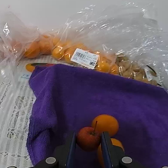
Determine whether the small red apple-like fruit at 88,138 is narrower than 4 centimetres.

yep

